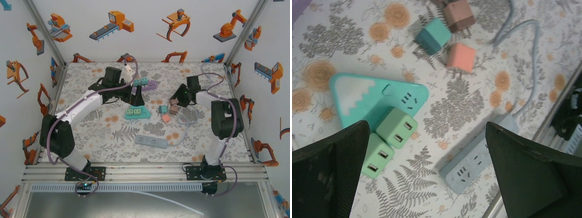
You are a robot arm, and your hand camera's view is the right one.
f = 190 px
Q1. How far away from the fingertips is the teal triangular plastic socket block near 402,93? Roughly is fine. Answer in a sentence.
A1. The gap from the gripper tips to the teal triangular plastic socket block near 402,93 is around 0.13 m.

